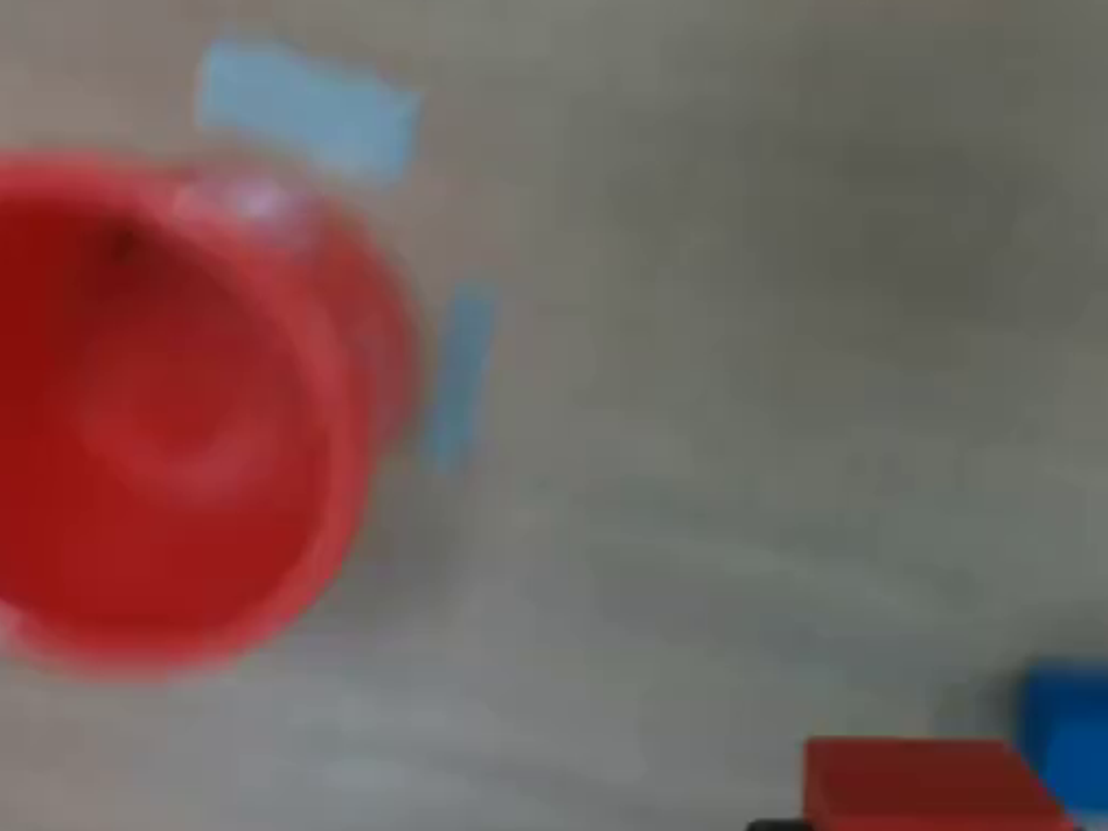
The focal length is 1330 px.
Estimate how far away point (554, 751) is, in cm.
32.2
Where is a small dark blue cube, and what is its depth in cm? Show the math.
Position in the image: (1093, 723)
Edges: (1086, 817), (1101, 665)
Apparent size = sqrt((1101 - 1086)^2 + (817 - 665)^2) = 153 px
Real size: about 3.5 cm
Depth = focal length * real size / apparent size = 1330 * 3.5 / 153 = 30.4 cm
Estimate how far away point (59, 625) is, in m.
0.24
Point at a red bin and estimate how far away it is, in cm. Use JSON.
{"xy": [188, 342], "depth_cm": 28.9}
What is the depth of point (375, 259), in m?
0.28
